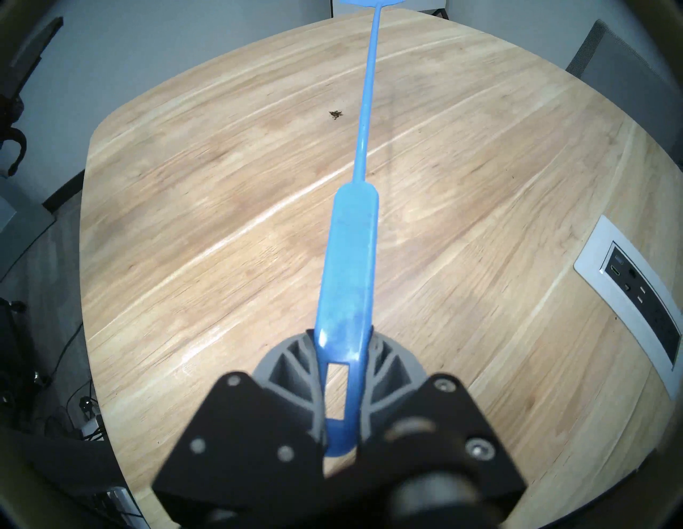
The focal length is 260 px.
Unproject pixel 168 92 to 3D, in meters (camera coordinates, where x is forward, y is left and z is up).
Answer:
(0.458, 0.344, 0.338)

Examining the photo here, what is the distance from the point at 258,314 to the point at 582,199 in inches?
16.68

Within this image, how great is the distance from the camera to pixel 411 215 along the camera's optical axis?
0.285 m

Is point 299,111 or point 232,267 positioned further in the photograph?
point 299,111

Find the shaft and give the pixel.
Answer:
(366, 122)

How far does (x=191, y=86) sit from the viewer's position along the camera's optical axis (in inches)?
18.01

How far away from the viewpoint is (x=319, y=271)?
0.848 ft

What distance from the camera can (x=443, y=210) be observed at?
0.287 metres

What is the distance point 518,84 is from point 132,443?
30.42 inches

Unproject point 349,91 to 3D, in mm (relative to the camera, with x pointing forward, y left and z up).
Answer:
(410, -20, 279)

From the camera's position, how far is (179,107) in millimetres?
422

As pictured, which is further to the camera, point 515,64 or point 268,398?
point 515,64

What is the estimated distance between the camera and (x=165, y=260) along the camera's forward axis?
0.890 ft

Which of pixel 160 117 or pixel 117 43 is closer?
pixel 160 117

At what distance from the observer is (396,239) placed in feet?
0.891

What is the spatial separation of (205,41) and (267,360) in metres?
2.026

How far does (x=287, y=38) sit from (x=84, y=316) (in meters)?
0.684

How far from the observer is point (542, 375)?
0.201 metres
